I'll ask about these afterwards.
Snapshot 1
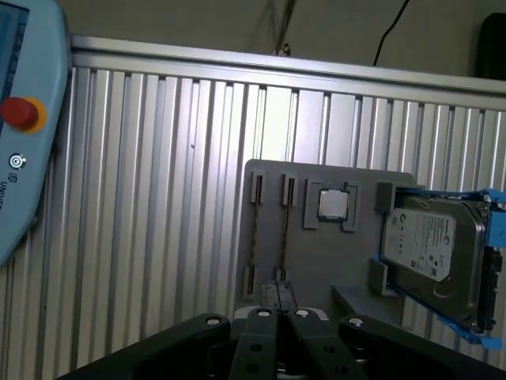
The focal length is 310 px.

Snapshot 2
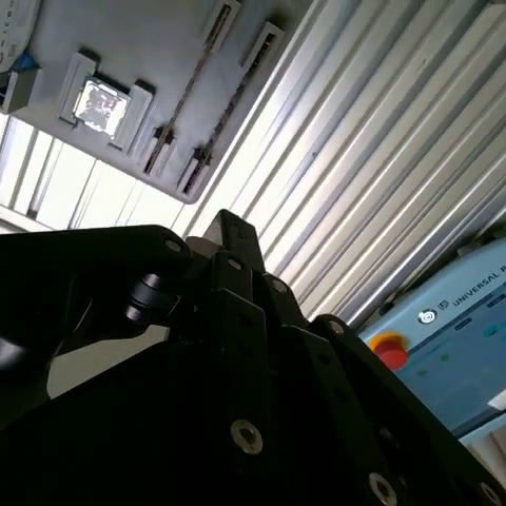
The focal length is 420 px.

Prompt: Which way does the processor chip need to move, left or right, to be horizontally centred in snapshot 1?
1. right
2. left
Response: 2. left

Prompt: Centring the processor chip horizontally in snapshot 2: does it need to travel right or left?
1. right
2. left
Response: 1. right

